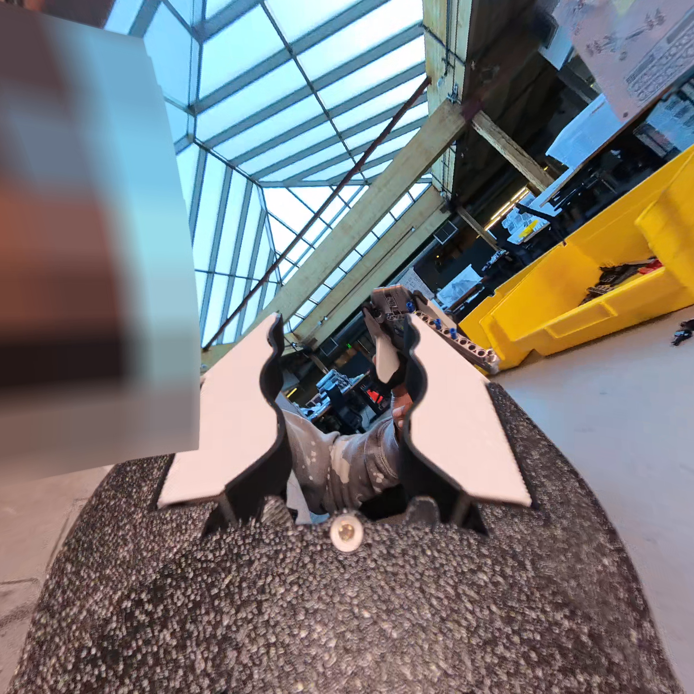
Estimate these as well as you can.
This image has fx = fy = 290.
point x=430, y=553 depth from viewpoint (meters)	0.049
point x=662, y=515 z distance from camera (meters)	0.158
distance camera to point x=568, y=203 (meters)	2.691
